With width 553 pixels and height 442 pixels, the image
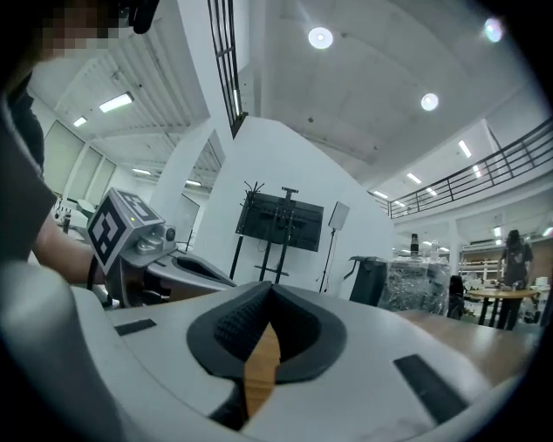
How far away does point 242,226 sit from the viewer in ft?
5.435

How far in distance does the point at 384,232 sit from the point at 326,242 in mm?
1485

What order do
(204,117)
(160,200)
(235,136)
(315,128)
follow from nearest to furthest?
(160,200) < (204,117) < (235,136) < (315,128)

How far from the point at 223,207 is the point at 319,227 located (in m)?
1.568

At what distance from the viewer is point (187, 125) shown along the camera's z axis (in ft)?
5.866

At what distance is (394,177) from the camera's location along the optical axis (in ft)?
15.280

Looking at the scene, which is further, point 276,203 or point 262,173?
point 262,173

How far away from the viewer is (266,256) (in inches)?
65.12

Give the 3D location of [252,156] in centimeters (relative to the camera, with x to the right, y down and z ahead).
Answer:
(-45.5, -123.0, 233.6)

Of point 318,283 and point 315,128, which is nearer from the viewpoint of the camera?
point 318,283

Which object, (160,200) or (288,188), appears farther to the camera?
(288,188)

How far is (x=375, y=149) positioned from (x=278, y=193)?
5402 mm

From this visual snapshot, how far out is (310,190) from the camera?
7.642 feet

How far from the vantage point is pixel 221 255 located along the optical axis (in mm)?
1968

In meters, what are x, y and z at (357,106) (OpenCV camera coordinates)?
(2.701, -3.781, 3.143)

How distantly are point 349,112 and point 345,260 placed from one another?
481.2 centimetres

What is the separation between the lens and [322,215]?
1.931 m

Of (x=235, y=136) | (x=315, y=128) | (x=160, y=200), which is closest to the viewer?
(x=160, y=200)

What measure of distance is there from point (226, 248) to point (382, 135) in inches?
250.66

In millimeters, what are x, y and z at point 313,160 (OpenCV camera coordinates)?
(748, -1208, 2462)

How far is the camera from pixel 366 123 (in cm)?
357.8

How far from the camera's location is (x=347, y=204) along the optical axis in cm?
238.5

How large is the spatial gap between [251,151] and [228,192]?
94.6 cm
